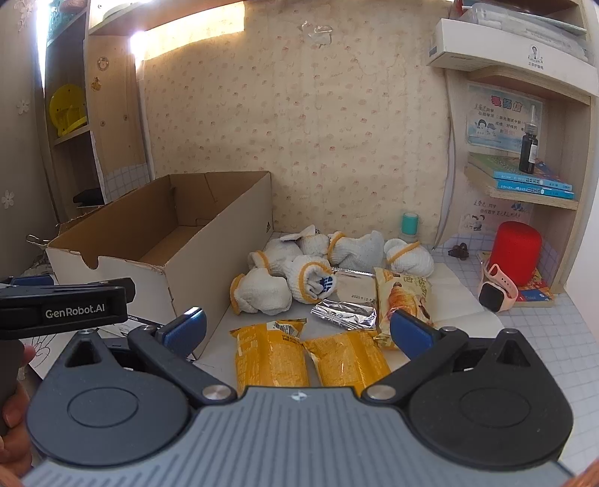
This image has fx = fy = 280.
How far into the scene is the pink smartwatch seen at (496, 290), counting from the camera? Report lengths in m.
Approx. 0.289 m.
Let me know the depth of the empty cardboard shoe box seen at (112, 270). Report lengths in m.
Approx. 0.227 m.
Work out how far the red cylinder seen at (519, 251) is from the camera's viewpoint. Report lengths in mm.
Approx. 295 mm.
